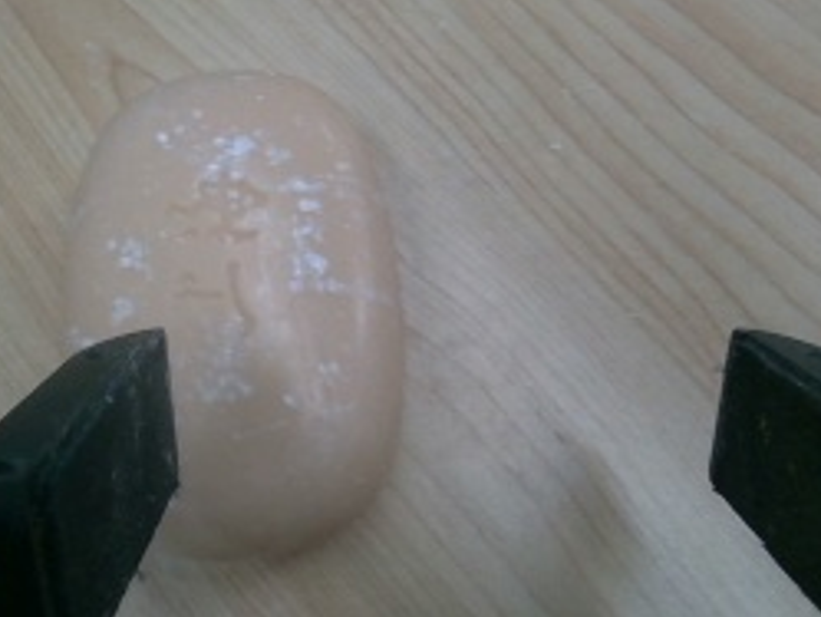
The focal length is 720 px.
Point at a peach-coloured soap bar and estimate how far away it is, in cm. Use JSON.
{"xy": [232, 245], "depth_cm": 11.8}
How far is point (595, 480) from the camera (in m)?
0.13
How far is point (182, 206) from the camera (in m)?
0.12
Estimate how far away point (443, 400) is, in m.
0.14
